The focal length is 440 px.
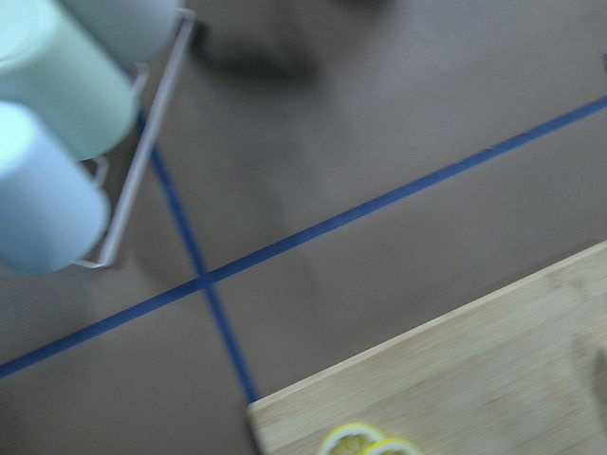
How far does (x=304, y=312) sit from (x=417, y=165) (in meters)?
0.16

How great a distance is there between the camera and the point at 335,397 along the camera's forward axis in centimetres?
33.7

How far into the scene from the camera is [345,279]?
364mm

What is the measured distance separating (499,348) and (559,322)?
0.05 m

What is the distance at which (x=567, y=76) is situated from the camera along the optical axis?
0.39m

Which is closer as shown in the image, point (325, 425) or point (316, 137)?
point (325, 425)

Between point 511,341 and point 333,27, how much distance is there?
30.2 centimetres

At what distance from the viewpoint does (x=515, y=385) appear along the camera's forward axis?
34.0 cm

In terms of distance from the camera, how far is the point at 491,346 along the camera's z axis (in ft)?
1.12

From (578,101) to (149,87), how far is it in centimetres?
37.4

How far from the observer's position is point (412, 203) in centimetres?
37.3

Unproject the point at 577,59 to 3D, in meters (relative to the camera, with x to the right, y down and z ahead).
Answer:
(0.244, -0.153, 0.393)

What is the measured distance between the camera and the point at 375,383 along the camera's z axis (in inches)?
13.32

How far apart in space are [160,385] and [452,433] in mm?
229

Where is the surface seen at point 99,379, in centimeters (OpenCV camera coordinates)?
(-16.2, 11.8, 34.7)

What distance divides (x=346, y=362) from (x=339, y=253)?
0.09 m

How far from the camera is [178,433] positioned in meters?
0.34

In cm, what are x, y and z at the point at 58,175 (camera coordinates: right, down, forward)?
(-13.6, -3.0, 24.3)

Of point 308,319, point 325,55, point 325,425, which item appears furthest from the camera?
point 325,55

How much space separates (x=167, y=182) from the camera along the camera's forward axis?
0.37 meters

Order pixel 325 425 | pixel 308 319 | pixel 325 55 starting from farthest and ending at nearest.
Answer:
pixel 325 55 → pixel 308 319 → pixel 325 425

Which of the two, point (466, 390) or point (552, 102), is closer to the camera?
point (466, 390)
